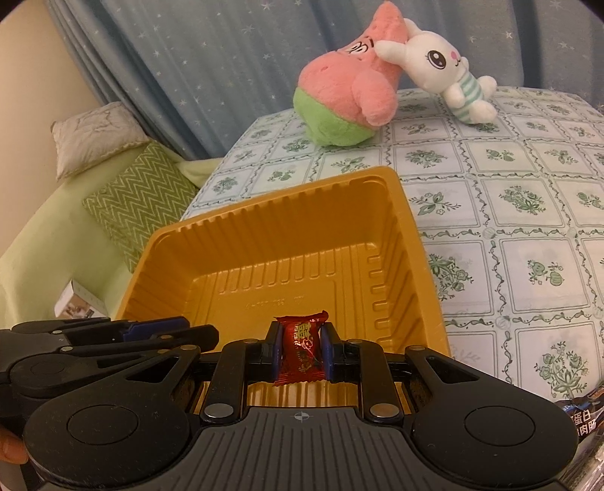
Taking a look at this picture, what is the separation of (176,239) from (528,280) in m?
0.351

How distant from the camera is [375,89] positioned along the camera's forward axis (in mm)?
276

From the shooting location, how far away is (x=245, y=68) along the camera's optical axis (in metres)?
0.712

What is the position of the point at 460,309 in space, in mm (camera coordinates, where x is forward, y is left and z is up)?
(193, -124, -38)

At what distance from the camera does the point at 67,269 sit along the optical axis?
831 mm

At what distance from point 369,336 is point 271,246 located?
0.433 feet

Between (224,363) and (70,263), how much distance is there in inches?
46.16

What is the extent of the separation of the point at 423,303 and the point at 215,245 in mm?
220

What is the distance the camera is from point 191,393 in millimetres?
75

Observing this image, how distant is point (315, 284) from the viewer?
0.842 ft

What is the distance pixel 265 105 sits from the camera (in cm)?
81.6

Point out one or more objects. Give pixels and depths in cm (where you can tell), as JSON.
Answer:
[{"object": "dark snack packet", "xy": [583, 416]}, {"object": "floral tablecloth", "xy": [529, 196], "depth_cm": 22.1}, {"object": "red candy", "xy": [302, 346], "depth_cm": 12.3}]

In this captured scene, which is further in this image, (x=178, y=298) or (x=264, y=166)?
(x=264, y=166)

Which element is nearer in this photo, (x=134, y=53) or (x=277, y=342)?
(x=277, y=342)

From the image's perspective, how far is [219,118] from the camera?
3.228 ft

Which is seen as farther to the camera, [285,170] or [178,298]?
[285,170]

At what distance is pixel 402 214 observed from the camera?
0.621 feet

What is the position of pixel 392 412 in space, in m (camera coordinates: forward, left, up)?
(0.056, -0.021, -0.035)
